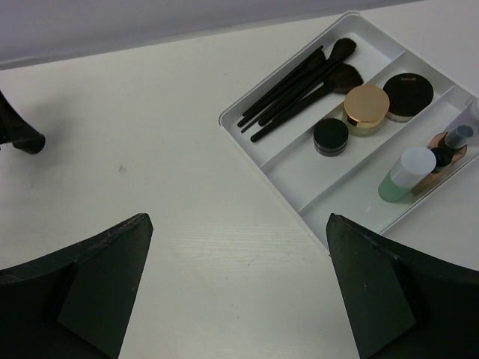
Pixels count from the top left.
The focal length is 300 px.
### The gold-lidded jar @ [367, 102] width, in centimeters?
5.2

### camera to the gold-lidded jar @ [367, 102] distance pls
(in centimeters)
37.9

